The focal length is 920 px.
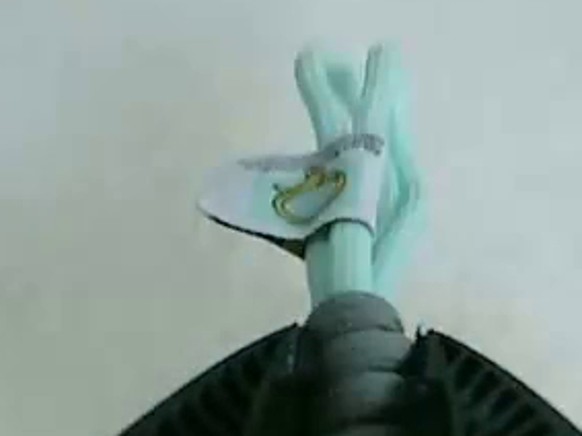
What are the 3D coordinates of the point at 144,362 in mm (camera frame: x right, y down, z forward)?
(-57, 57, 376)

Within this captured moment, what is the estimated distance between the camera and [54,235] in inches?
15.72

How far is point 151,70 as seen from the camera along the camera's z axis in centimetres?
43.1

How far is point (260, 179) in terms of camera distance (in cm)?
17.9

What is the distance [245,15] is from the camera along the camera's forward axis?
1.450ft

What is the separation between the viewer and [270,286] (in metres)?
0.39

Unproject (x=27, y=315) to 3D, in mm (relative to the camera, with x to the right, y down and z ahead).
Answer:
(-103, 39, 386)

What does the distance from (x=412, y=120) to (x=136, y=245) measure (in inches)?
5.22

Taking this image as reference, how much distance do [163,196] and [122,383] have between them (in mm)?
81

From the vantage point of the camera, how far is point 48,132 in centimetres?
41.8

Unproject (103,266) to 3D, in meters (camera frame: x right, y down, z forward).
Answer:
(-0.076, 0.020, 0.393)

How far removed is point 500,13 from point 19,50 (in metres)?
0.22

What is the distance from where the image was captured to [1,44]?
1.434 ft

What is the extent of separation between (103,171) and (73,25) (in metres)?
0.08

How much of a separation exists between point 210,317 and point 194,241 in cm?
3.4

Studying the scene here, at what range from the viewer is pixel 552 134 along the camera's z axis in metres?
0.41

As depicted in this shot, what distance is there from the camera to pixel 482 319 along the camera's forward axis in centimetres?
38.0

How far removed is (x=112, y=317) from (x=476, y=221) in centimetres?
15.7
